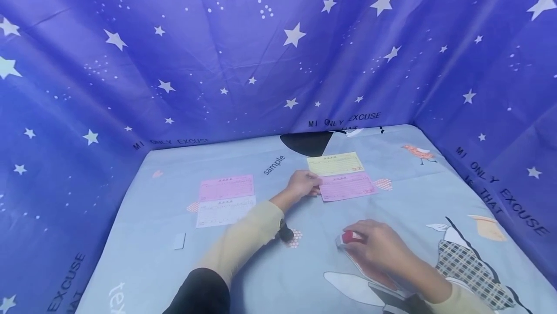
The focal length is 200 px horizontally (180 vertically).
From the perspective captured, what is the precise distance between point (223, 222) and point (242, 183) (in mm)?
143

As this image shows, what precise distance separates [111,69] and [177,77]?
15.7 cm

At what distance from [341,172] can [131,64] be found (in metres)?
0.644

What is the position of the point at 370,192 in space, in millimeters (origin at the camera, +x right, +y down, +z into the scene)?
(271, 112, 582)

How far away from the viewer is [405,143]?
2.226 ft

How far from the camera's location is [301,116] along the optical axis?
27.65 inches

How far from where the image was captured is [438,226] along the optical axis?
50.4 cm

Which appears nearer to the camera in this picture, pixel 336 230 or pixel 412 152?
pixel 336 230

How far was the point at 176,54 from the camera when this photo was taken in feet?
1.491

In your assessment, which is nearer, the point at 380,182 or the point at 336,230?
the point at 336,230

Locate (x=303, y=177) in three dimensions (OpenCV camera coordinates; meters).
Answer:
(0.074, 0.060, 0.538)

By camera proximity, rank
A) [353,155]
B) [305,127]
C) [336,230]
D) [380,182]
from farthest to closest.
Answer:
[305,127], [353,155], [380,182], [336,230]

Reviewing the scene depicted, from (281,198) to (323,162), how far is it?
0.242 m

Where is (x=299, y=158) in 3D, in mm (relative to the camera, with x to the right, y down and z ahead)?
(80, 5, 684)

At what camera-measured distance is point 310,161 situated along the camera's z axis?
26.28 inches

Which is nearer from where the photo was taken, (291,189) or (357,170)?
(291,189)

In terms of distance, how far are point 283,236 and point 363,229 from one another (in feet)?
0.608

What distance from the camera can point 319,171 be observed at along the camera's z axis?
63.7cm

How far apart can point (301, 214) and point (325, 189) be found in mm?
109

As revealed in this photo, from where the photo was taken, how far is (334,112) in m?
0.687

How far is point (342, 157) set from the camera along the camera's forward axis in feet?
2.200

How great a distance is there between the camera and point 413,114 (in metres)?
0.726

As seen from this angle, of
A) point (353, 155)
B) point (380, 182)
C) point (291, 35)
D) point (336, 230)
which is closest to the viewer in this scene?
point (291, 35)
